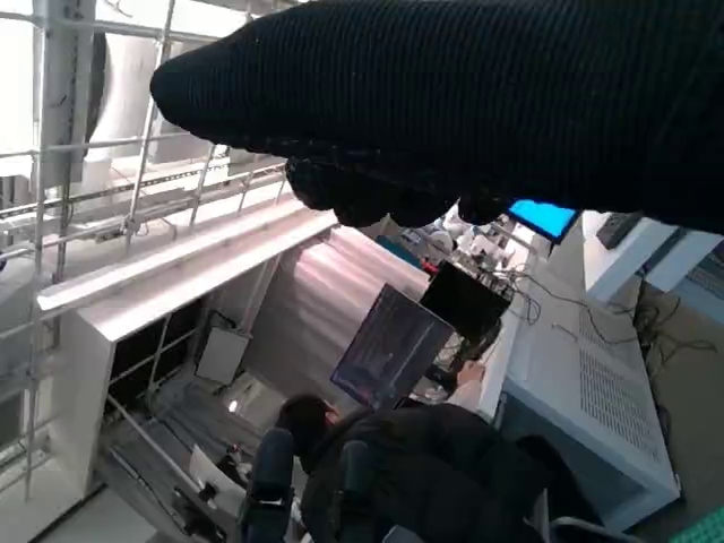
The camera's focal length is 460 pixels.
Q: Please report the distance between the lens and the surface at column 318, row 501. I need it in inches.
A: The surface at column 318, row 501 sits about 53.9 in away.
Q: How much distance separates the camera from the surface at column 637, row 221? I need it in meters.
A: That's 1.104 m.
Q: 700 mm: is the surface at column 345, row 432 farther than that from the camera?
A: Yes.
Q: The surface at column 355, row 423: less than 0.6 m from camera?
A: No.
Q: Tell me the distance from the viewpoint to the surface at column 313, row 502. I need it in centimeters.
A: Roughly 138.8 cm from the viewpoint.
